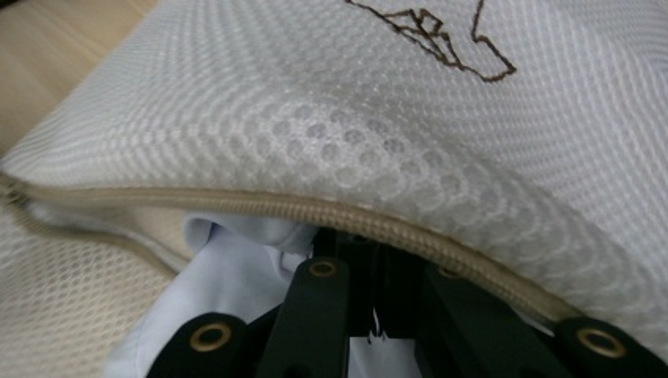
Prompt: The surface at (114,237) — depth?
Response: about 15.9 centimeters

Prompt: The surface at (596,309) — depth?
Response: about 7.1 centimeters

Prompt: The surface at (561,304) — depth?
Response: about 7.0 centimeters

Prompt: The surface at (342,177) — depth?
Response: about 7.0 centimeters

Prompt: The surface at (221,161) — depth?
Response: about 7.3 centimeters

